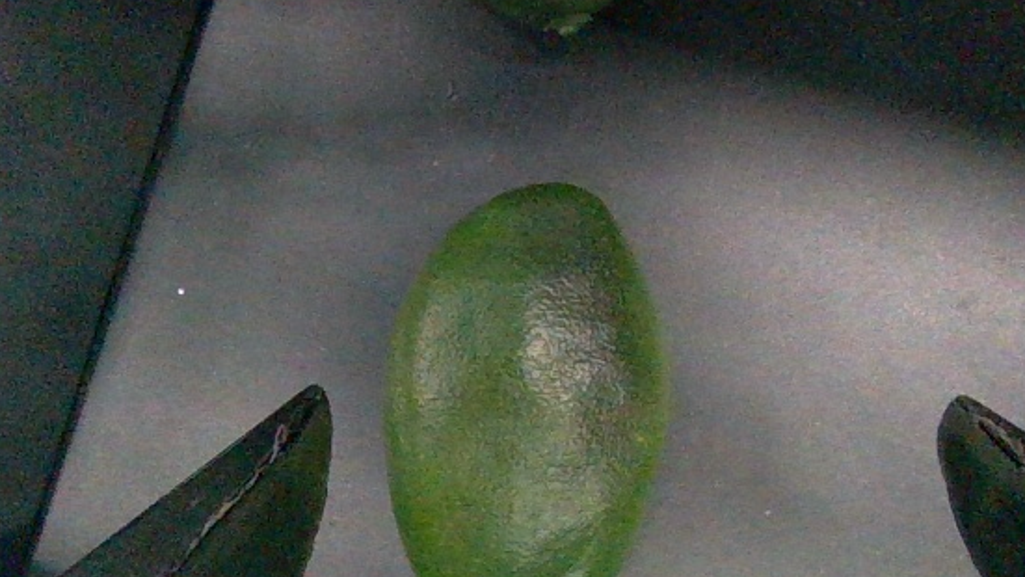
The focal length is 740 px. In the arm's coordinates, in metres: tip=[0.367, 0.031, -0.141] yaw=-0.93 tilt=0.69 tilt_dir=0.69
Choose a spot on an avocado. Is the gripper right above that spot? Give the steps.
Avocado: at (527, 432)
Spot straight below the gripper: (624, 409)
Offset right in the picture: about -0.017 m
Offset up in the picture: about -0.004 m
Picture right, in the arm's axes = (cos(yaw), sin(yaw)) = (cos(-0.93), sin(-0.93)) = (0.598, -0.802)
Picture up, in the arm's axes = (-sin(yaw), cos(yaw)) = (0.802, 0.598)
Move = offset right * picture right + offset up * picture up = -0.017 * (0.598, -0.802) + (-0.004) * (0.802, 0.598) = (-0.013, 0.011) m
New position = tip + move = (0.367, 0.031) + (-0.013, 0.011) = (0.354, 0.042) m
Length of the move = sqrt((-0.013)^2 + 0.011^2) = 0.017 m
Lined up (within 0.02 m)? 0.017 < 0.02, so yes
